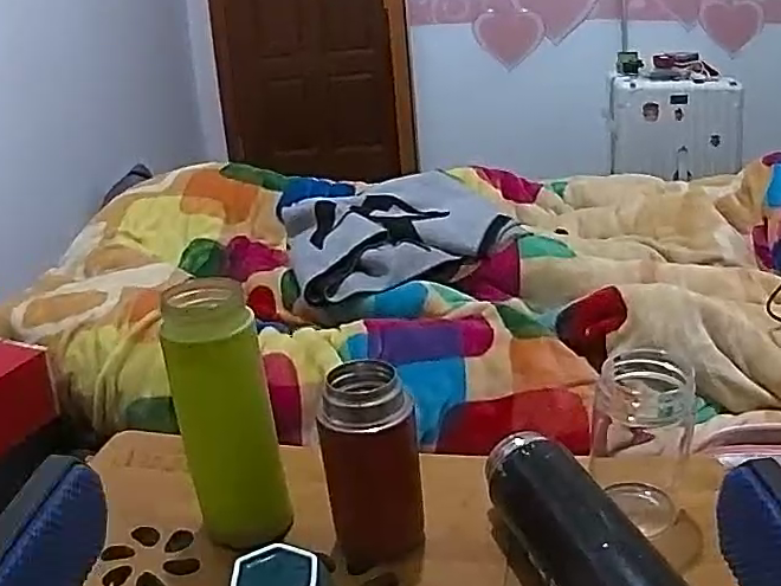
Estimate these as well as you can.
**Would a robot that believes the green bottle at pixel (x=224, y=413) is further left than the black thermos at pixel (x=606, y=567) in this view be mistaken?**
no

**Dragging a cursor across the photo from the left edge to the right edge, which would it pass first, the brown flask at pixel (x=372, y=467) or the green bottle at pixel (x=224, y=413)?**
the green bottle

**If the brown flask at pixel (x=372, y=467) and the black thermos at pixel (x=606, y=567) traded places, would the brown flask at pixel (x=372, y=467) then be on the right or left of the black thermos at pixel (x=606, y=567) in the photo?**
right

**To crop the green bottle at pixel (x=224, y=413) out of the photo while keeping the black thermos at pixel (x=606, y=567), which edge should you trim from: top or bottom?**
top

